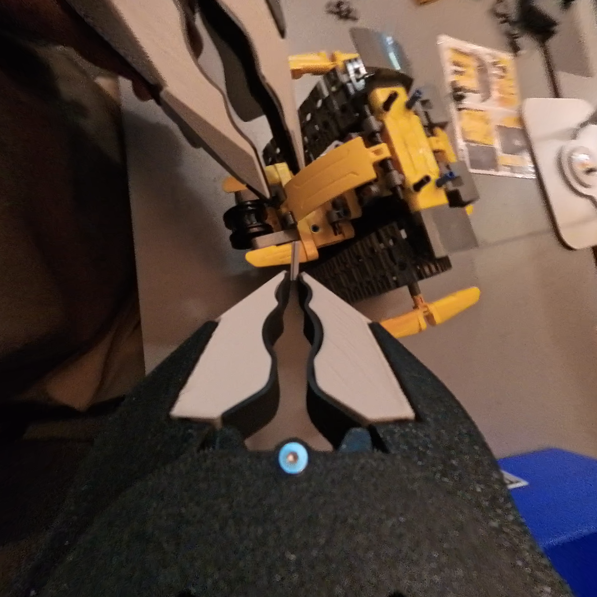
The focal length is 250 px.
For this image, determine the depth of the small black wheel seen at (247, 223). 152 millimeters
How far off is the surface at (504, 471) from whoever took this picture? 246 millimeters
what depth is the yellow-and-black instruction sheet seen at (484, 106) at 338 millimeters
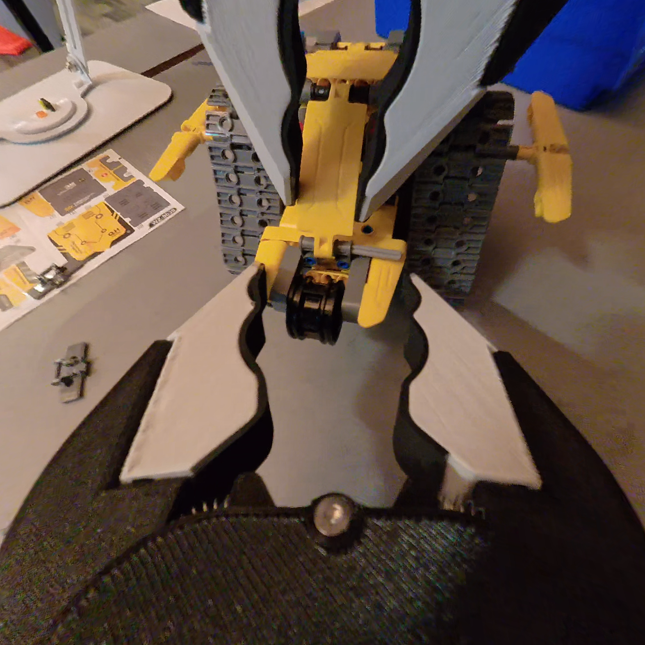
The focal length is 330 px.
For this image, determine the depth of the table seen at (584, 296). 208 millimeters
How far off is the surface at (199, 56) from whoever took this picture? 404 millimeters
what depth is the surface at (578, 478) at 60 millimeters
